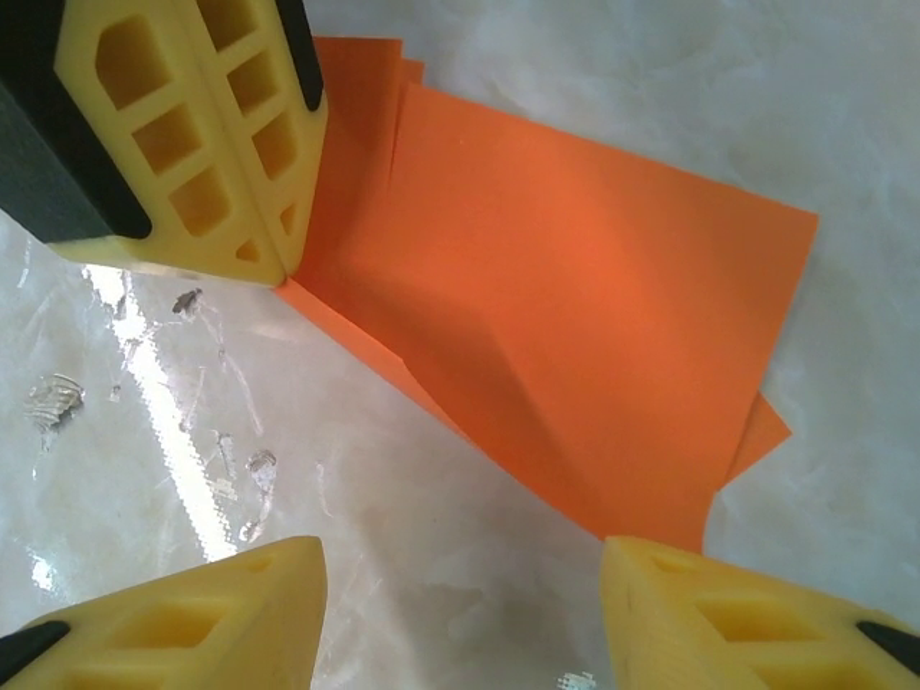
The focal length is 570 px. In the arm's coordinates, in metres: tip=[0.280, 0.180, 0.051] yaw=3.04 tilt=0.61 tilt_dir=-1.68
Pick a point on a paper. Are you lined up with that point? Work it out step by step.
Paper: at (575, 309)
Going straight down, the gripper lands at: (461, 526)
Gap right in the picture ≈ 0.029 m
Gap up in the picture ≈ 0.053 m
Picture right, in the arm's axes = (cos(yaw), sin(yaw)) = (cos(3.04), sin(3.04)) = (-0.995, 0.101)
Picture up, in the arm's axes = (-sin(yaw), cos(yaw)) = (-0.101, -0.995)
Move = gap right × picture right + gap up × picture up = 0.029 × (-0.995, 0.101) + 0.053 × (-0.101, -0.995) = (-0.034, -0.050) m
New position = tip + move = (0.280, 0.180) + (-0.034, -0.050) = (0.246, 0.130) m
Distance to move = √((-0.034)² + (-0.050)²) = 0.060 m
Lined up (within 0.02 m)? 0.060 ≥ 0.02, so no
